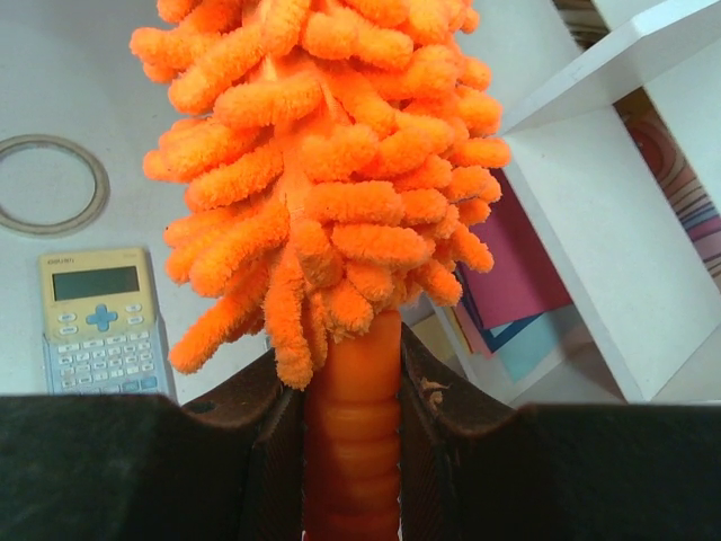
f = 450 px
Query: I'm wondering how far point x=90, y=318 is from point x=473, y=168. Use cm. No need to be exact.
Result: approx. 35 cm
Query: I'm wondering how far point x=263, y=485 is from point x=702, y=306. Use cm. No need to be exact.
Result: approx. 37 cm
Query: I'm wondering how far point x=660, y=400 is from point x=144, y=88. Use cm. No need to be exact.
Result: approx. 51 cm
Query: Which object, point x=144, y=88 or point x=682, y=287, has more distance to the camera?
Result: point x=144, y=88
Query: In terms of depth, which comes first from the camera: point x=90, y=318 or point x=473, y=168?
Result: point x=473, y=168
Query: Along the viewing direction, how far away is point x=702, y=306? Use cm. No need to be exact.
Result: approx. 32 cm
